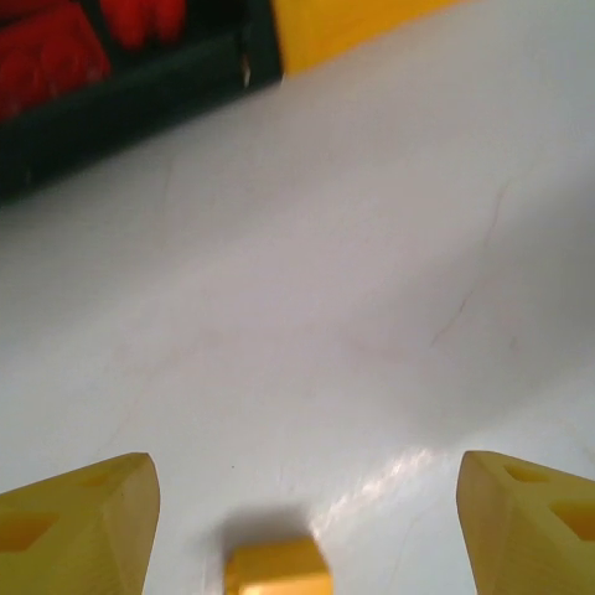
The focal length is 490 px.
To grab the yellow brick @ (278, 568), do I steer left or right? left
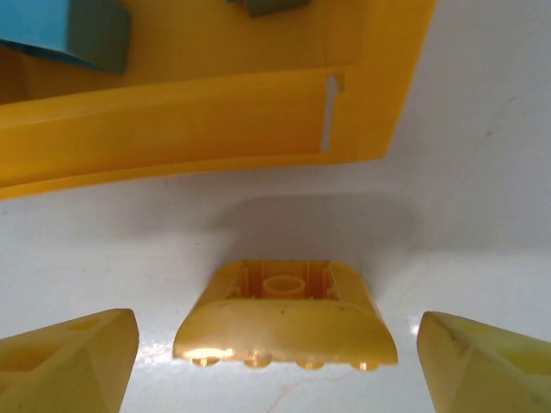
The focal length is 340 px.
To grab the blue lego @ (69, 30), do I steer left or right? left
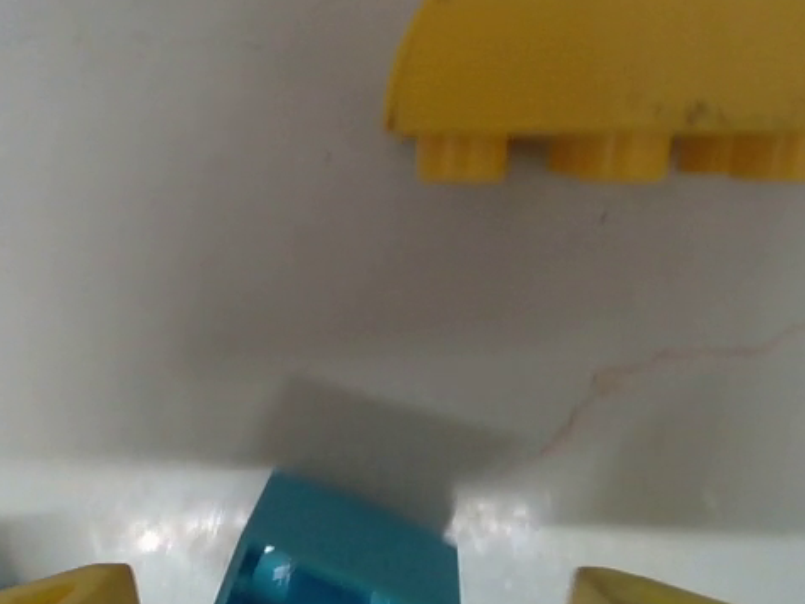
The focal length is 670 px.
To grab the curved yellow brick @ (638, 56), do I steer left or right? right
